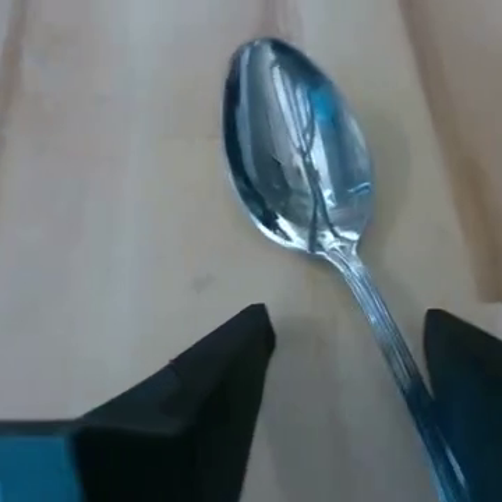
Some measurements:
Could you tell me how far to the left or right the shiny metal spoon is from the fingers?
left: 7 mm

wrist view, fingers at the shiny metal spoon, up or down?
up

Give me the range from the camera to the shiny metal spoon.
99 mm

